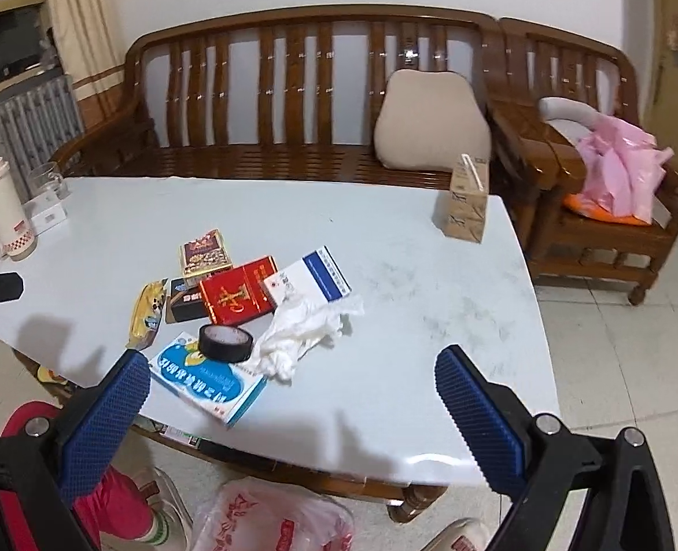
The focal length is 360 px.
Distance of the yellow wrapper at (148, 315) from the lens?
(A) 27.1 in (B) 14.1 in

B

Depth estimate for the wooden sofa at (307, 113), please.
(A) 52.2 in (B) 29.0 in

A

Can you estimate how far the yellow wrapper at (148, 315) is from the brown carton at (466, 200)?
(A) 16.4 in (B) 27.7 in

A

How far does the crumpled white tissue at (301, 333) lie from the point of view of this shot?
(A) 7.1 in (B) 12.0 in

B

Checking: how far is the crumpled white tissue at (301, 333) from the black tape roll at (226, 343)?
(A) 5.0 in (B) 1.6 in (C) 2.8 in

C

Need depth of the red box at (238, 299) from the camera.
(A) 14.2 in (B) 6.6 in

A

